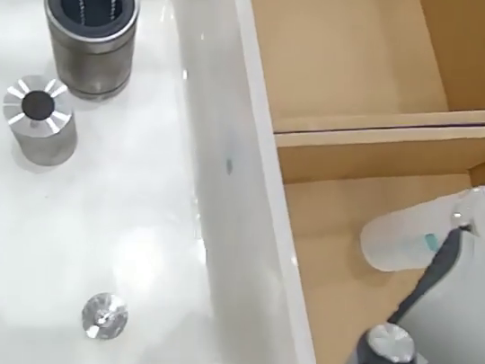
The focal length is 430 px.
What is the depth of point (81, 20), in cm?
24.8
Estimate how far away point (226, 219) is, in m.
0.253
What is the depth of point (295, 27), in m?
0.327
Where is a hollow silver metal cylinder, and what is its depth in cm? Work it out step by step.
Pixel: (92, 4)
Opposite edges: (51, 38), (136, 22)
Size in the image = √((136 - 51)² + (38 - 22)²) = 86 px
Actual size ≈ 4.6 cm
Depth = focal length × actual size / size in the image = 430 × 4.6 / 86 = 23.0 cm
